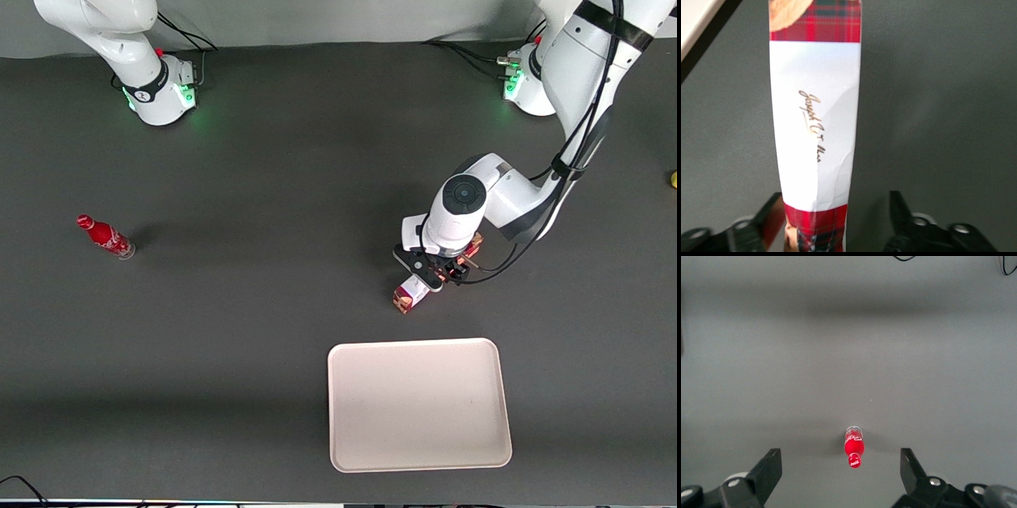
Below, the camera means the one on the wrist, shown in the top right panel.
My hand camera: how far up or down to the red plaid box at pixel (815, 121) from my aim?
6.9 cm up
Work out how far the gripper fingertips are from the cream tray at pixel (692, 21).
17.2 cm
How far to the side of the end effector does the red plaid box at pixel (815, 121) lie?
0.2 cm left
